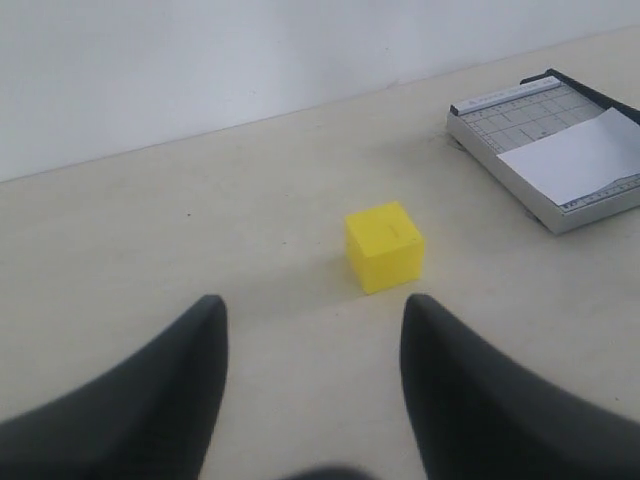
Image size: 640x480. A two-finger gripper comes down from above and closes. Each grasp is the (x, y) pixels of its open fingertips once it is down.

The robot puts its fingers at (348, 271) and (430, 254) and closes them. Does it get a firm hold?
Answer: Yes

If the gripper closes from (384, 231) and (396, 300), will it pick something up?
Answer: No

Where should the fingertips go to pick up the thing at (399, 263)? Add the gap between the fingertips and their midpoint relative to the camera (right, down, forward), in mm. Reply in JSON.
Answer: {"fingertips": [[339, 243], [426, 254]], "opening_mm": 90, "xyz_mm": [72, 32, 503]}

